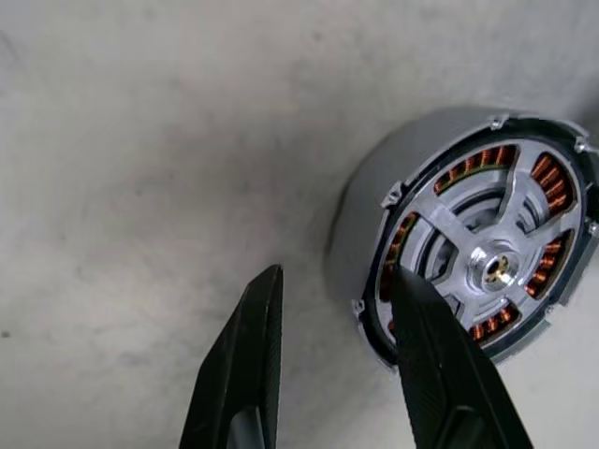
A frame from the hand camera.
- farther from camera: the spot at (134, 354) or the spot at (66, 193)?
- The spot at (134, 354)
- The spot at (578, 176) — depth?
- Approx. 11.3 cm
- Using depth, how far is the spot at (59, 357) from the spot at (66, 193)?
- Approx. 4.8 cm
